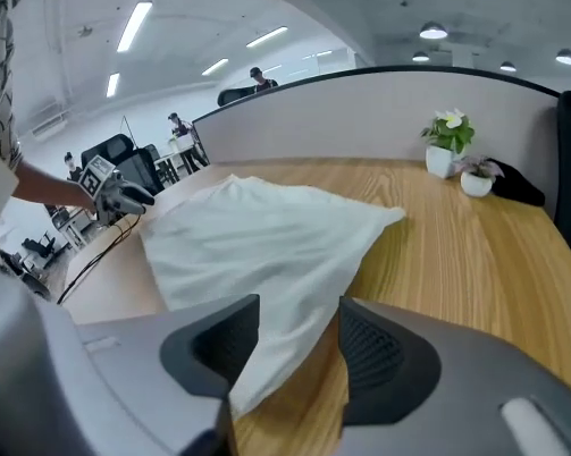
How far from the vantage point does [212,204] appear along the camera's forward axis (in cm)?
37.8

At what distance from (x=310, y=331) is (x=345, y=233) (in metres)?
0.127

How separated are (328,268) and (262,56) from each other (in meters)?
6.319

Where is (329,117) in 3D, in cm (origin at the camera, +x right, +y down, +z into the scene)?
(12.4, -31.9, 42.5)

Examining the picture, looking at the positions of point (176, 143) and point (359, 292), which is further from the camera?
point (176, 143)

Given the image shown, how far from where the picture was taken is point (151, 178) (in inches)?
38.85

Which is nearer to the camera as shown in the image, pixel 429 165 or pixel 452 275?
pixel 452 275

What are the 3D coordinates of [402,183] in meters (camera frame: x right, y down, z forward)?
(0.241, -0.090, 0.300)

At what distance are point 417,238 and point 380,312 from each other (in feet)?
0.596

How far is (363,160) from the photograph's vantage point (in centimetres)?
43.1

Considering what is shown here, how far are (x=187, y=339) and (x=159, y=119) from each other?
244.16 inches

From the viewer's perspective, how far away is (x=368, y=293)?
0.522ft

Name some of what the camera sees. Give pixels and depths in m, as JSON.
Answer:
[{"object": "shirt", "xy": [255, 244], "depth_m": 0.241}]

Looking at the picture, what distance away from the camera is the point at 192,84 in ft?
14.301

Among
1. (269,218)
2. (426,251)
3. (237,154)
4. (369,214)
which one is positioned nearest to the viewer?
(426,251)

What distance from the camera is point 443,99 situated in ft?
0.777

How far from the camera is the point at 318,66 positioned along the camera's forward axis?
3406mm

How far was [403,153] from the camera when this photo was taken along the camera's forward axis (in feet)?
1.238
